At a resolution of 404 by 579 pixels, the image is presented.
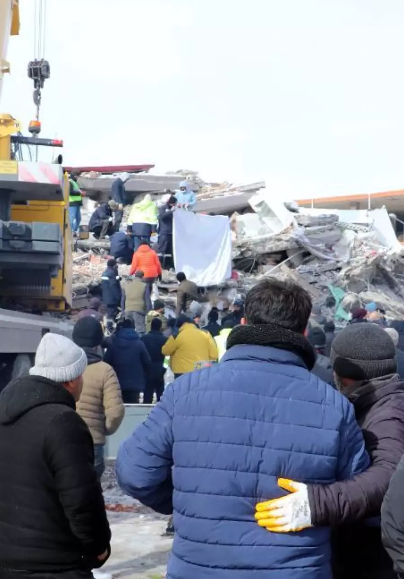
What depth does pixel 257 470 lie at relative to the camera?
2562 mm

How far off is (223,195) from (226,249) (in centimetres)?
676

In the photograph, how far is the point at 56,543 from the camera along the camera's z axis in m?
3.28

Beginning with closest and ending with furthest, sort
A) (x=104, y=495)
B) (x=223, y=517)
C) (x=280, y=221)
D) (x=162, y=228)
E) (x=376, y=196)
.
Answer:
(x=223, y=517)
(x=104, y=495)
(x=162, y=228)
(x=280, y=221)
(x=376, y=196)

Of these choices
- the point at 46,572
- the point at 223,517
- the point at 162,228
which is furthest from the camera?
the point at 162,228

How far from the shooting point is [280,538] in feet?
8.34

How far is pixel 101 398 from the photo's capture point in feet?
20.3

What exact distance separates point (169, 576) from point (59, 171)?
724 cm

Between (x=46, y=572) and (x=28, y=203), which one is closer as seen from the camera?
(x=46, y=572)

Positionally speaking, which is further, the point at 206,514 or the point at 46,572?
the point at 46,572

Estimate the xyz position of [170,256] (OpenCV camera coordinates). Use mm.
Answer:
(-669, -702, 18031)

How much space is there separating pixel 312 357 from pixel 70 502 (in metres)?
1.12

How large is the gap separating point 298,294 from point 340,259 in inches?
752

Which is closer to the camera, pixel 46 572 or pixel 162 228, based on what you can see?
pixel 46 572

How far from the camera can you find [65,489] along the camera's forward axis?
10.6 ft

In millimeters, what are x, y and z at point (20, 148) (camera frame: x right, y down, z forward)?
(-2178, -1687, 10299)

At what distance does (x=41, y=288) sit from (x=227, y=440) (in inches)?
302

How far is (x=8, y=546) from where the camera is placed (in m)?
3.31

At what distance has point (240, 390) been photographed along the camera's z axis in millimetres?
2612

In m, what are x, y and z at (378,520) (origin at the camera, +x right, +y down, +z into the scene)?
(0.60, 0.78, 2.88)

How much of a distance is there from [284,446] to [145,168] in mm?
25960

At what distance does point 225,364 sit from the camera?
2718 mm

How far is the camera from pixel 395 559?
92.1 inches
